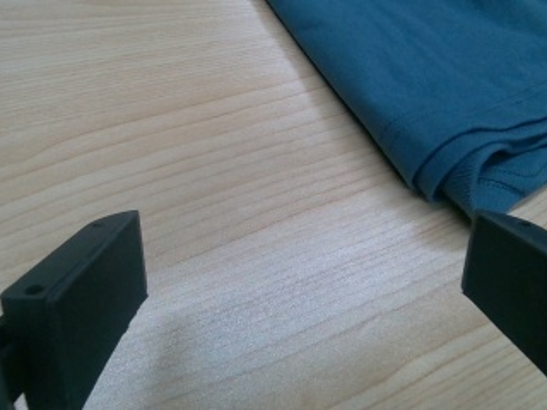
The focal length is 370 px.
(1) Tell me the distance from the viewpoint to the point at (320, 212). Reply in plain English.
Solution: Roughly 6.1 inches.
(2) What is the distance between the camera and the point at (219, 82)? Reply in plain English.
Solution: That's 7.5 inches.
(3) Between the point at (77, 185) and the cloth at (491, 94), what's closest to the camera? Reply in plain English.
Solution: The nearer one is the point at (77, 185).
(4) Any idea how far the cloth at (491, 94) is from the point at (219, 82)? Reply in plain English.
Solution: The distance is about 5.4 inches.
(5) Judging by depth only, is the point at (508, 364) nearer to the viewer than the point at (433, 65)? (Y/N)
Solution: Y.
(6) Looking at this photo, what's the depth of the point at (453, 385)? Reply in plain English.
Solution: Somewhere near 4.9 inches.
(7) In this photo, does the point at (253, 313) lie less than 2.2 inches from the point the shot was taken from? (Y/N)
Solution: N.
(8) How far is the point at (433, 65) to the point at (253, 313)? Reply in plain English.
Solution: About 6.0 inches, straight-line.
